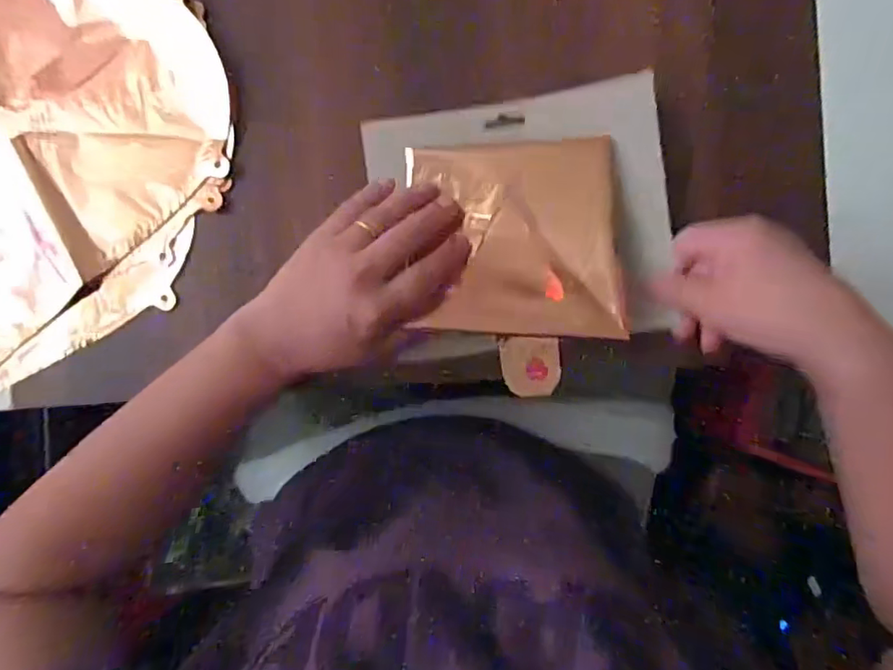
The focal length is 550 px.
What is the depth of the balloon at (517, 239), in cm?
36.1
